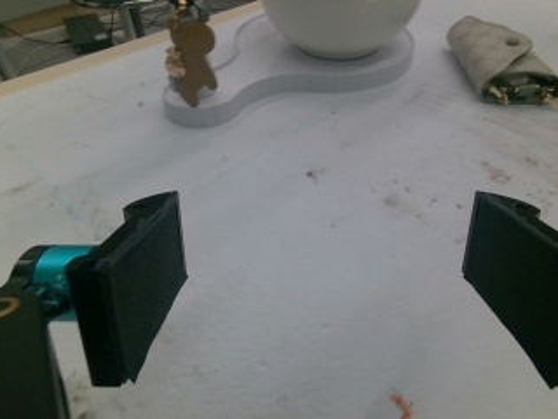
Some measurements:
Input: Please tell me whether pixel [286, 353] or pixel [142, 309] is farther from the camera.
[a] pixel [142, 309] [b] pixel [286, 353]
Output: b
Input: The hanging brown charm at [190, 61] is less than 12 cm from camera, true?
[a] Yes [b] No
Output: b
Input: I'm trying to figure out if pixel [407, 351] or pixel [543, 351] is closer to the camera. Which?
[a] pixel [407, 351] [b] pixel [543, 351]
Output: b
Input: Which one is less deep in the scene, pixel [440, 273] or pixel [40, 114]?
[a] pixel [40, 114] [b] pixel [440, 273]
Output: b
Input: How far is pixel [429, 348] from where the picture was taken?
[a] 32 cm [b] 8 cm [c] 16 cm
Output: c
